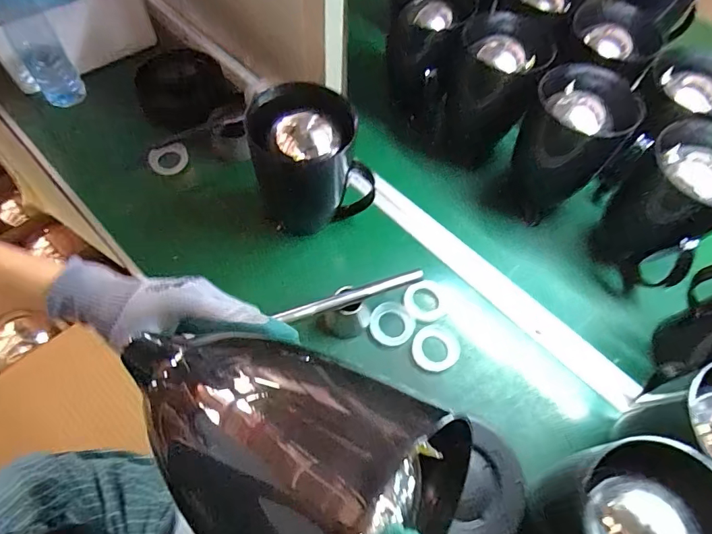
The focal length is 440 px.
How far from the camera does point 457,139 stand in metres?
0.752

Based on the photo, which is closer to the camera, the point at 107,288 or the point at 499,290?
the point at 107,288

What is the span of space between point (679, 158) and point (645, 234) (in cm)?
11.4

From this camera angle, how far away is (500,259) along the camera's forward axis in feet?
2.477

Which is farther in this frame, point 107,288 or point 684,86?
point 684,86

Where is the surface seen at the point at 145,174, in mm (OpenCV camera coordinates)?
(-346, -153, 727)

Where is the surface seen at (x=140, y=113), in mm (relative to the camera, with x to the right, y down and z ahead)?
(-356, -253, 729)

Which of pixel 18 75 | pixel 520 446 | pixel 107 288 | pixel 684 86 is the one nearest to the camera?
pixel 107 288

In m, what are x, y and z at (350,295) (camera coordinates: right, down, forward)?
(-0.006, 0.035, 0.543)

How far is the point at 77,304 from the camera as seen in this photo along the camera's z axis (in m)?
0.345

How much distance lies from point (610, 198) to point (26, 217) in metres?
0.926

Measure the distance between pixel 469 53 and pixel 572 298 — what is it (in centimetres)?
40.4

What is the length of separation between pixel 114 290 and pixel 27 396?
361mm

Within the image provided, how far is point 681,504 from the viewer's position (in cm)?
35.5

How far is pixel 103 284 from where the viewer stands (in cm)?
35.9

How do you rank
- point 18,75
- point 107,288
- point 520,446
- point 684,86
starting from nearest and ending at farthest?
point 107,288, point 520,446, point 684,86, point 18,75

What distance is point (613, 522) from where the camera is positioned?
0.367 meters

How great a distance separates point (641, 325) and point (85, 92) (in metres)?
0.955

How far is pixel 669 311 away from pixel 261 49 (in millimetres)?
823

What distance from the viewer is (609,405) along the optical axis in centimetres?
56.9

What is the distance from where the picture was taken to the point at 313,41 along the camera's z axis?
32.92 inches

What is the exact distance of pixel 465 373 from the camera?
571mm

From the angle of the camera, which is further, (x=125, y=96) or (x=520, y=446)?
(x=125, y=96)
